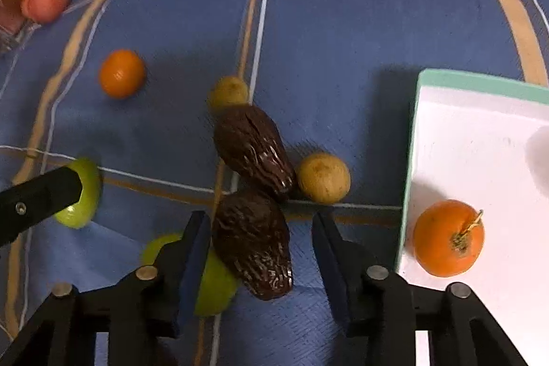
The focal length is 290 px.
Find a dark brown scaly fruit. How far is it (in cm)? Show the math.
Pixel: (250, 229)
Edges: (219, 257), (288, 233)
Span in pixels = √((288 − 219)² + (257 − 233)²) = 73 px
Real span ≈ 3.4 cm
Depth = focal length × real span ÷ span in pixels = 290 × 3.4 ÷ 73 = 13.5 cm
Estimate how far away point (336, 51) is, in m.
0.17
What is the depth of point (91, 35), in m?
0.27
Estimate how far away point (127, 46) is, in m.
0.24
